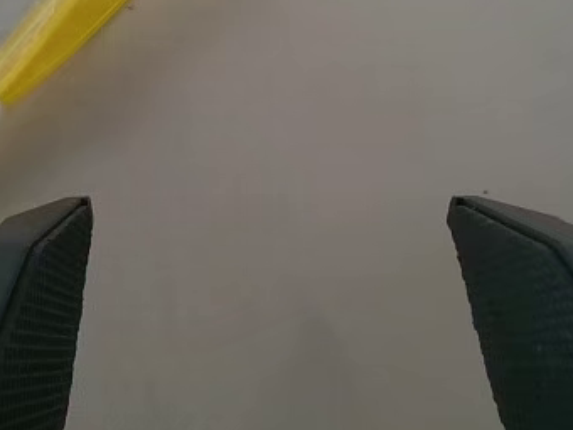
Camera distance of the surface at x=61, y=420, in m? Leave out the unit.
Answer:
0.081
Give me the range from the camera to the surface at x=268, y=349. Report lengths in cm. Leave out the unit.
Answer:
13.6
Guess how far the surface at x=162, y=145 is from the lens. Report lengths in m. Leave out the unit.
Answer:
0.163
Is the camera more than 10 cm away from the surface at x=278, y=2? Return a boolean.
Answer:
true
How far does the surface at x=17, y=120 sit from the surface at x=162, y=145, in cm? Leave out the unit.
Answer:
3.7
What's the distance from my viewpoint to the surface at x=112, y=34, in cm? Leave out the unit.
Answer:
18.0
